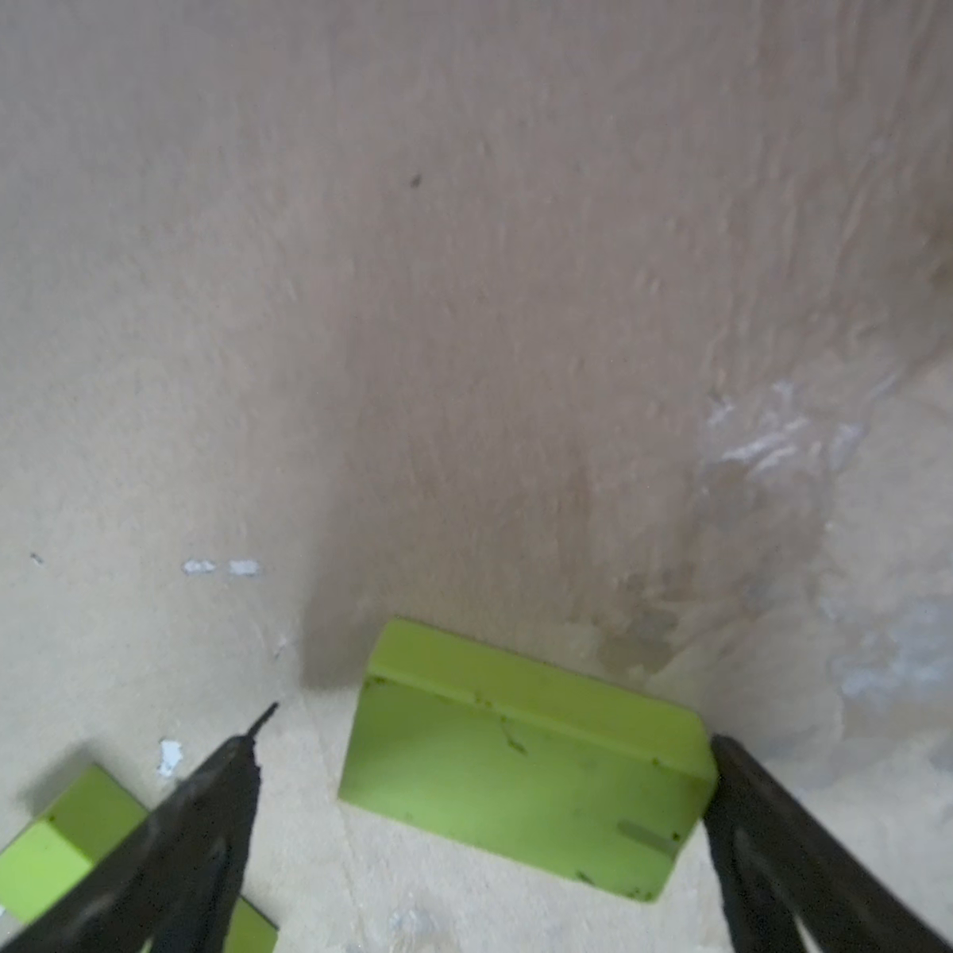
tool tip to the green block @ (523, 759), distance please 1.2 cm
